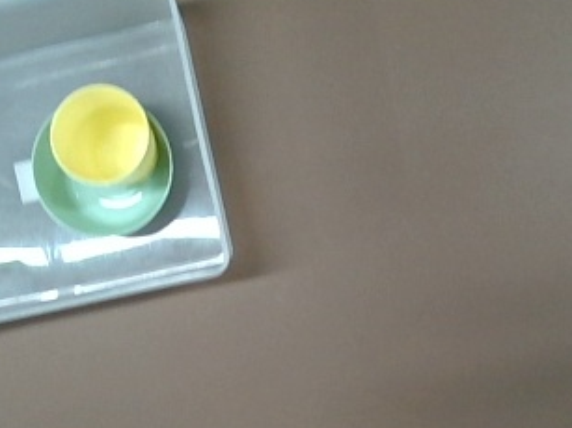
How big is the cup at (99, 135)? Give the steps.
Real size ≈ 8.7 cm
Edge pixels: (76, 89), (129, 194)
Size in the image = √((129 − 76)² + (194 − 89)²) = 118 px
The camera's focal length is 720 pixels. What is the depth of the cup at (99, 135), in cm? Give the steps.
Distance from the camera = focal length × real size / size in the image = 720 × 8.7 / 118 = 53.1 cm
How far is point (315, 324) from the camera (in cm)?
64.9
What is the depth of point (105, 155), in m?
0.561
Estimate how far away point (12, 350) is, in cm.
65.5
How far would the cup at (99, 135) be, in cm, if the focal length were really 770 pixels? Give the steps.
Distance from the camera = focal length × real size / size in the image = 770 × 8.7 / 118 = 56.8 cm
